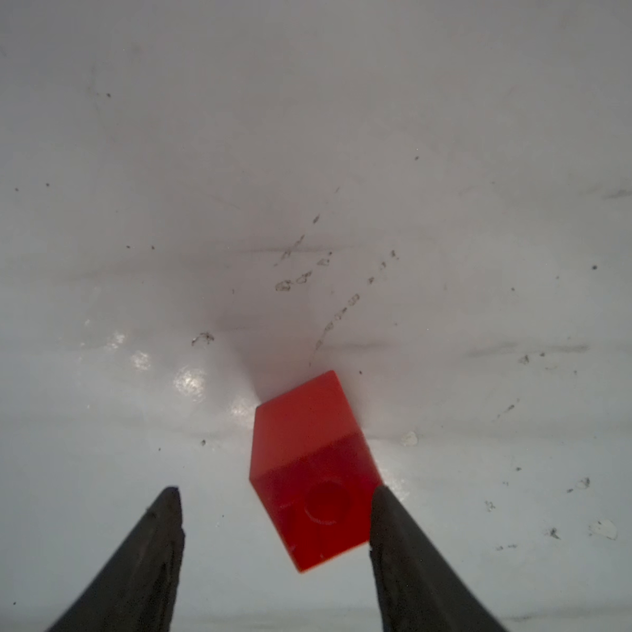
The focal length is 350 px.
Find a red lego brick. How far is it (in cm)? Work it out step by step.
Position in the image: (316, 479)
Edges: (260, 498), (367, 447)
Apparent span = sqrt((367 - 260)**2 + (498 - 447)**2) = 119 px
True span ~ 3.2 cm
Depth = focal length * true span / apparent span = 350 * 3.2 / 119 = 9.4 cm
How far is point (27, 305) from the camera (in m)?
0.13
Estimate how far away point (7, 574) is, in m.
0.15
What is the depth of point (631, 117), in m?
0.11
